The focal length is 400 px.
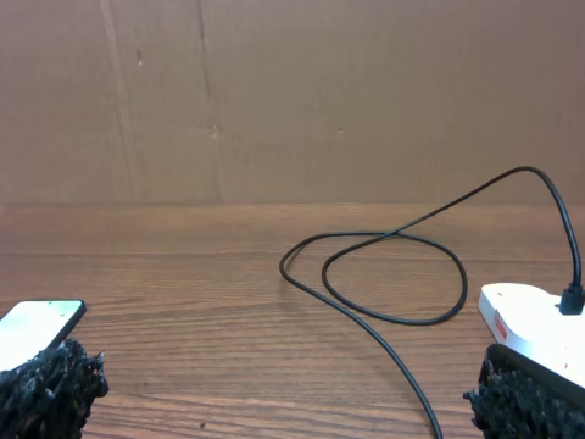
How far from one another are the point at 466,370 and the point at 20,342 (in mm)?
392

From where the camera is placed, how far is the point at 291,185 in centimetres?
62.9

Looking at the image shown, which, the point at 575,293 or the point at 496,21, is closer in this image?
the point at 575,293

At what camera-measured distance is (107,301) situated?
0.421 m

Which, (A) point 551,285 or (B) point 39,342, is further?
(A) point 551,285

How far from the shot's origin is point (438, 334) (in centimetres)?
35.7

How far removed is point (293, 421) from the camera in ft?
0.935

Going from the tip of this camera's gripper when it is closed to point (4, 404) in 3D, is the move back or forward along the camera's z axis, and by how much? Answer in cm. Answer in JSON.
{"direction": "back", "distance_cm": 3.0}

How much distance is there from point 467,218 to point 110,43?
56.8 centimetres

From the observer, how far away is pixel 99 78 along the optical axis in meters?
0.581

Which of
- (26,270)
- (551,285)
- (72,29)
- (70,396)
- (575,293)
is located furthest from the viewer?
(72,29)

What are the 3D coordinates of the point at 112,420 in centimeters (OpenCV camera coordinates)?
(-13.4, 14.9, 29.1)

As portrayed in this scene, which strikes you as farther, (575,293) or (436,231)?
(436,231)

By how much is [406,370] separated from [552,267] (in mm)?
251

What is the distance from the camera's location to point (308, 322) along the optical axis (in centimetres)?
37.9

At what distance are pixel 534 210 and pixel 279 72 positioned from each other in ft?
1.382

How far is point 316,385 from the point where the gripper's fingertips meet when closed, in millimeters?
239

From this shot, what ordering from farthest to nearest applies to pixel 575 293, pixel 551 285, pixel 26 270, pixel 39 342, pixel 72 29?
pixel 72 29 > pixel 26 270 > pixel 551 285 > pixel 39 342 > pixel 575 293

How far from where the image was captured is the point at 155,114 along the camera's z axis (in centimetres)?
59.8

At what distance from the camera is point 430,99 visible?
557 mm

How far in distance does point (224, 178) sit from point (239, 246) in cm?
16.0

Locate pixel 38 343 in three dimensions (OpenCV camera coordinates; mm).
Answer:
(-231, 113, 355)

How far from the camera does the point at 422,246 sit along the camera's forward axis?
497 millimetres

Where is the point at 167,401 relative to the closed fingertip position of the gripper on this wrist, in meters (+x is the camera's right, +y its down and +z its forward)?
(-0.096, 0.106, 0.209)

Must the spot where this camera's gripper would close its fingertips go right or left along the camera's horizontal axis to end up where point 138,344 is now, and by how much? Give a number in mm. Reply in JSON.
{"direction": "left", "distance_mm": 141}

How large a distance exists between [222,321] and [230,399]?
3.70 inches

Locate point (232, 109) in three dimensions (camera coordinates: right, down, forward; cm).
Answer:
(-8.9, -16.3, 58.5)
